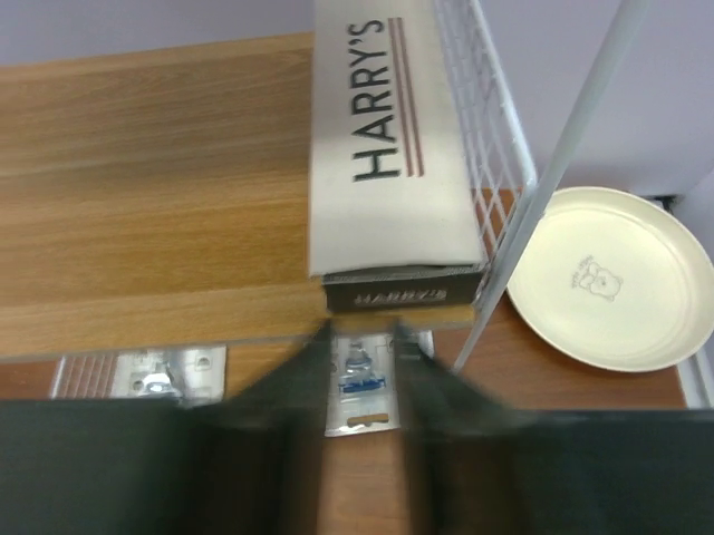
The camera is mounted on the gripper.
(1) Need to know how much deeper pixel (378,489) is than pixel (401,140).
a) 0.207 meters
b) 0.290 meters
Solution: a) 0.207 meters
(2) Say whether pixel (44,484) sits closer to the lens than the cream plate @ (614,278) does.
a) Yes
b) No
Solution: a) Yes
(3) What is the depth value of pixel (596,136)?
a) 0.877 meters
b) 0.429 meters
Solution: b) 0.429 meters
